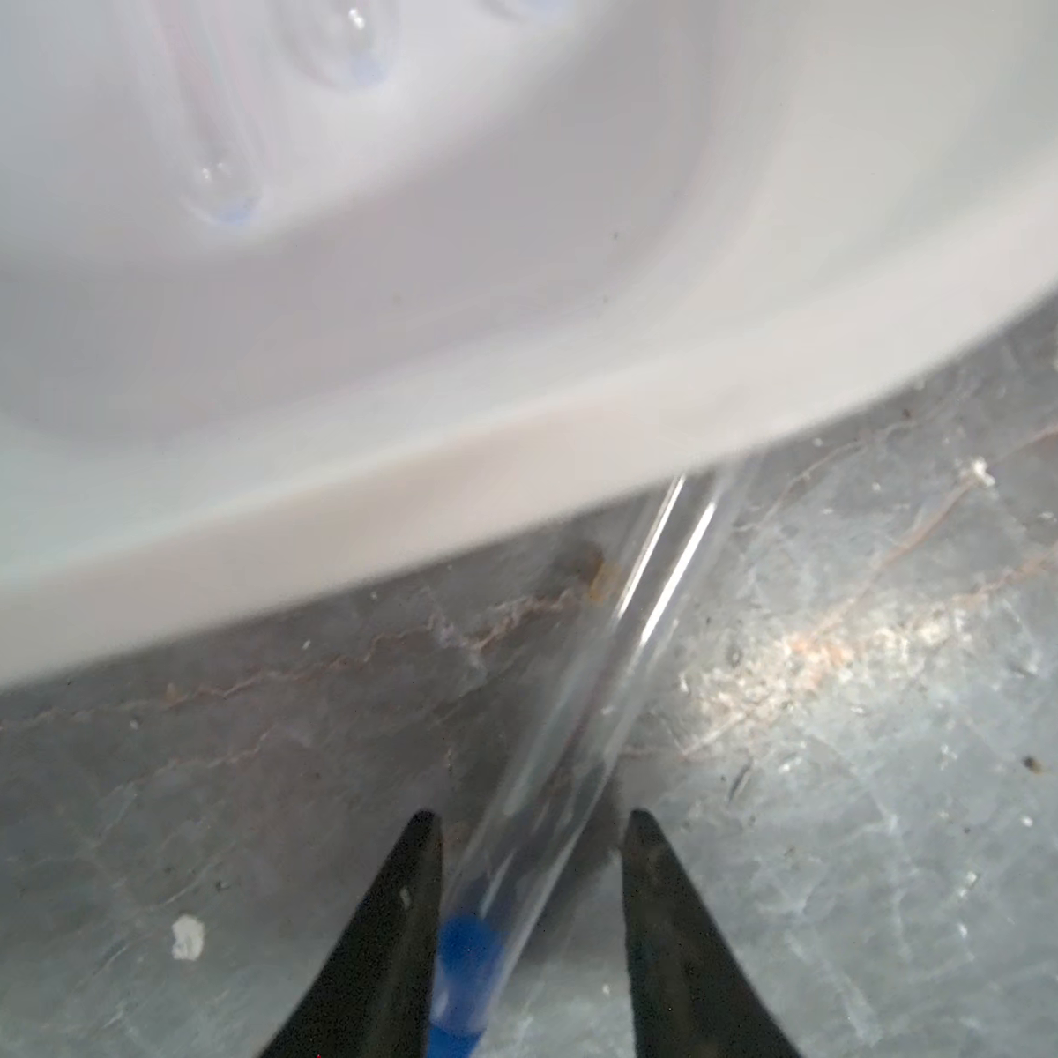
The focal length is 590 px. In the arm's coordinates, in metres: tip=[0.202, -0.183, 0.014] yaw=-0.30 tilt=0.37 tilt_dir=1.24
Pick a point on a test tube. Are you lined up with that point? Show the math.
Test tube: at (599, 680)
Where the gripper would land: (525, 827)
Offset right in the picture: about 0.012 m
Offset up in the picture: about 0.025 m
Picture right, in the arm's axes = (cos(yaw), sin(yaw)) = (cos(-0.30), sin(-0.30)) = (0.955, -0.296)
Picture up, in the arm's axes = (-sin(yaw), cos(yaw)) = (0.296, 0.955)
Move = offset right * picture right + offset up * picture up = 0.012 * (0.955, -0.296) + 0.025 * (0.296, 0.955) = (0.019, 0.020) m
Target = tip + move = (0.202, -0.183) + (0.019, 0.020) = (0.221, -0.163) m
Distance to move = sqrt(0.019^2 + 0.020^2) = 0.028 m
Lined up (within 0.02 m)? 0.028 >= 0.02, so no
